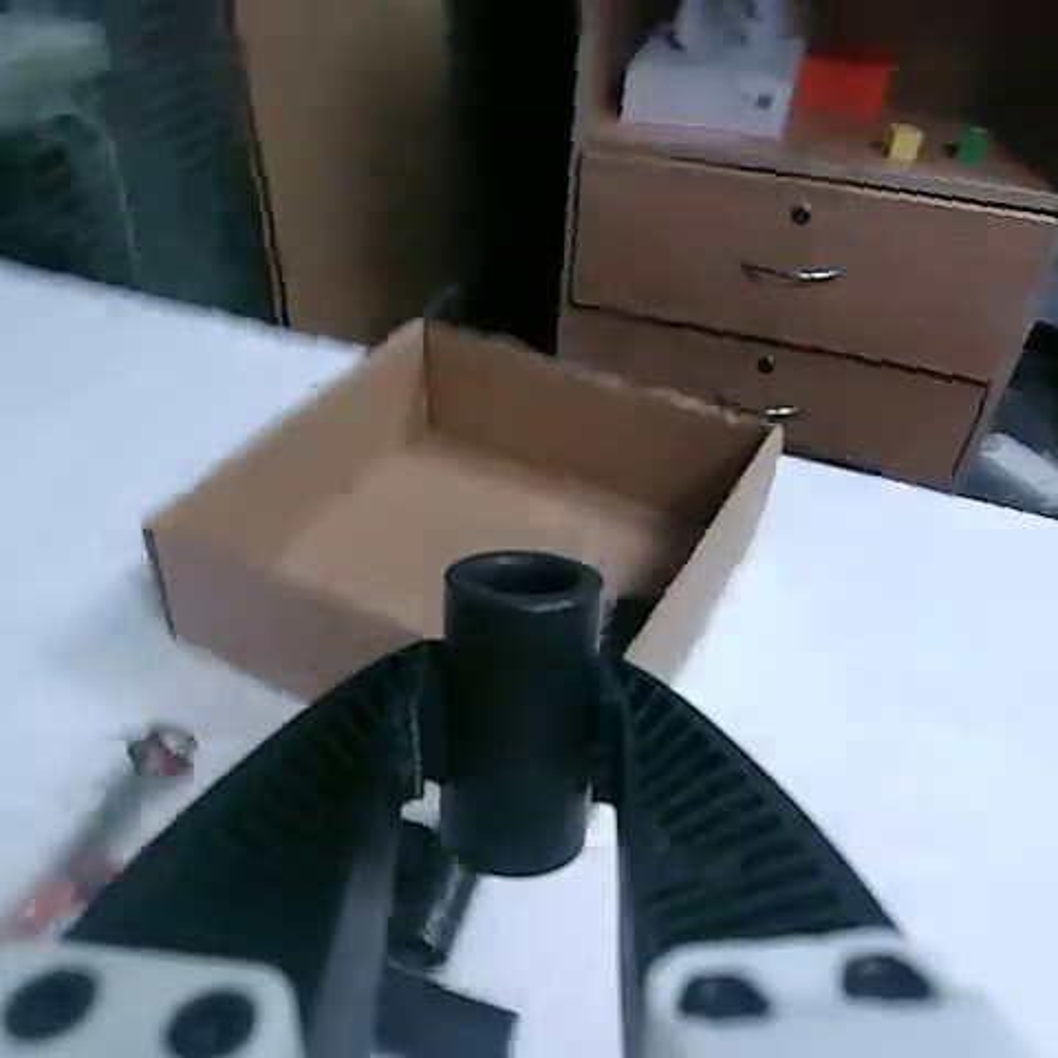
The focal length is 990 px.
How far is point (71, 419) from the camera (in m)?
0.427
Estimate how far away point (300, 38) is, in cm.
116.0
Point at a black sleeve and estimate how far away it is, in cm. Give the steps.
Location: (523, 640)
Endpoints: (524, 876), (527, 552)
Size in the image = √((527 − 524)² + (876 − 552)²) = 324 px
Physical size ≈ 4.2 cm
Distance from the camera = focal length × physical size ÷ size in the image = 990 × 4.2 ÷ 324 = 12.8 cm
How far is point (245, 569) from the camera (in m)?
0.282
